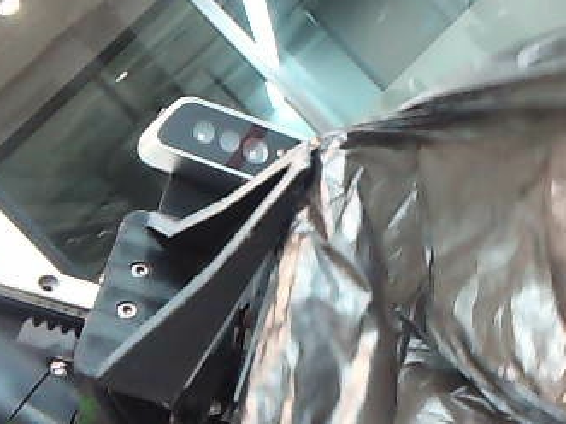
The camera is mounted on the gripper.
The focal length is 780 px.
Q: Give me the range from the camera to pixel (400, 38).
A: 12.88m
B: 6.36m
C: 26.09m
D: 3.14m
A: D
Q: Compare the depth of pixel (94, 388) and pixel (21, 176). Which is farther?
A: pixel (94, 388)
B: pixel (21, 176)
A: B
Q: Is pixel (329, 53) or is pixel (229, 291) the farther one from the camera?
A: pixel (229, 291)
B: pixel (329, 53)
A: B
Q: Depth to pixel (392, 36), please.
A: 8.36m
B: 5.13m
C: 3.14m
A: C
Q: Report the depth value at pixel (337, 60).
A: 3.14m
B: 1.57m
A: A
Q: Pixel (392, 36) from pixel (400, 38), distance?
A: 0.04m
B: 0.07m
A: A
Q: how far is pixel (337, 60) from pixel (21, 176) in real life
A: 1.54m
B: 3.12m
C: 2.19m
D: 1.08m
A: A
Q: Any idea how far pixel (94, 388) is from pixel (229, 291)?
A: 0.12m
B: 0.03m
C: 0.01m
D: 0.06m
A: D
